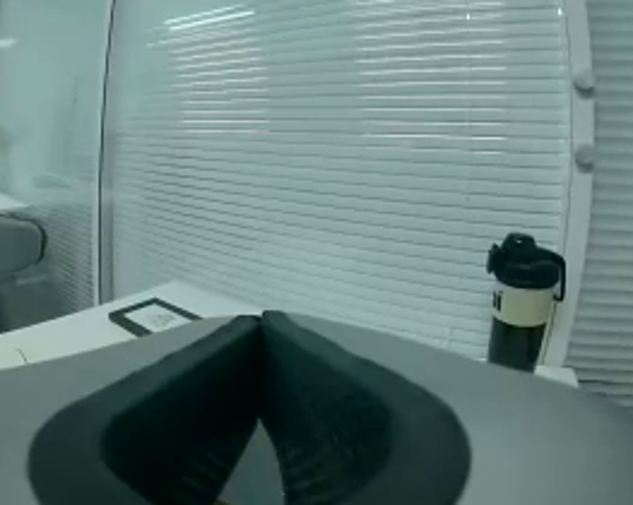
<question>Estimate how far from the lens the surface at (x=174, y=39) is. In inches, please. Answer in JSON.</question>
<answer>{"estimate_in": 27.8}</answer>
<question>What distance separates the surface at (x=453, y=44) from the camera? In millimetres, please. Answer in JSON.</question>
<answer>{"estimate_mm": 500}</answer>
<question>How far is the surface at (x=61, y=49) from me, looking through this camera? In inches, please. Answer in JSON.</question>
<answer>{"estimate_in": 35.3}</answer>
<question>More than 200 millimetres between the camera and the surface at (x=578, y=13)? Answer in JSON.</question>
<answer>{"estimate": true}</answer>
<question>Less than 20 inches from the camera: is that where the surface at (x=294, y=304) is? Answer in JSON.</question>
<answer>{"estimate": false}</answer>
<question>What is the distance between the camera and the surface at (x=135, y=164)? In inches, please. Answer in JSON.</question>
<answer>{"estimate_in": 32.9}</answer>
